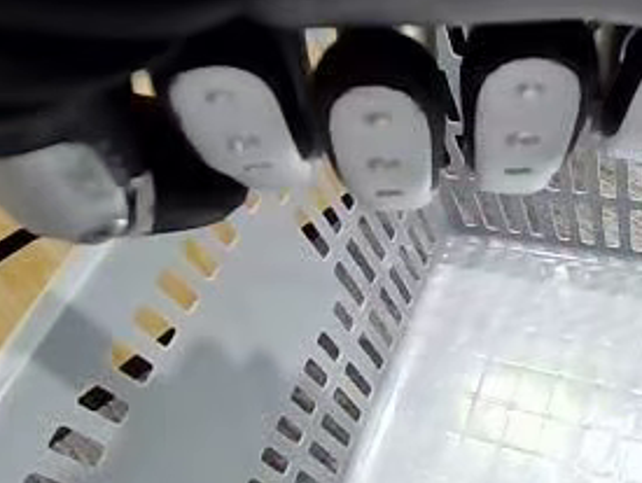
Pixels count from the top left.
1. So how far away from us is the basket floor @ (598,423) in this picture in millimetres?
Approximately 327 millimetres.
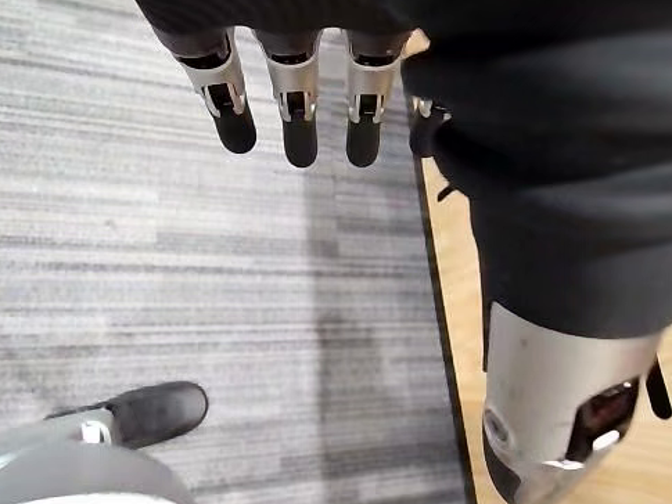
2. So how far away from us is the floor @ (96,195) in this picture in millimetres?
Approximately 615 millimetres.
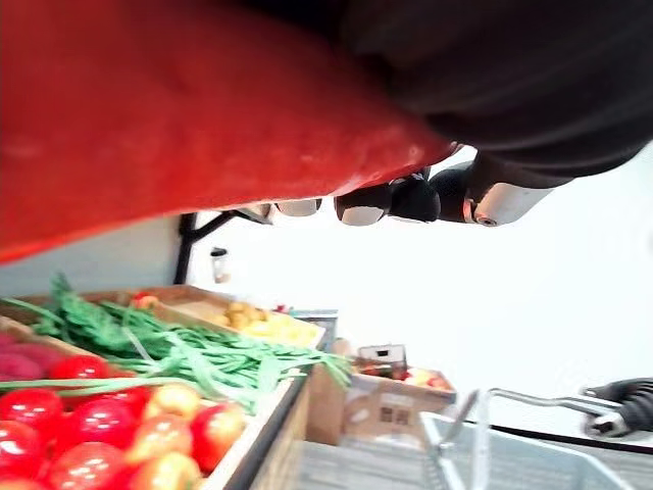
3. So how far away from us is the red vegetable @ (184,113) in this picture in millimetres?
Approximately 55 millimetres.
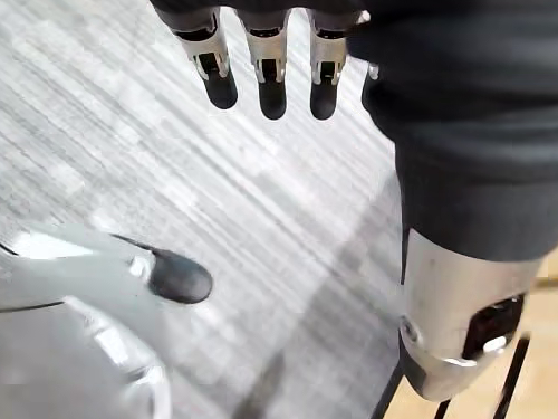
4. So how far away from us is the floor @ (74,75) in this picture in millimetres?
Approximately 617 millimetres.
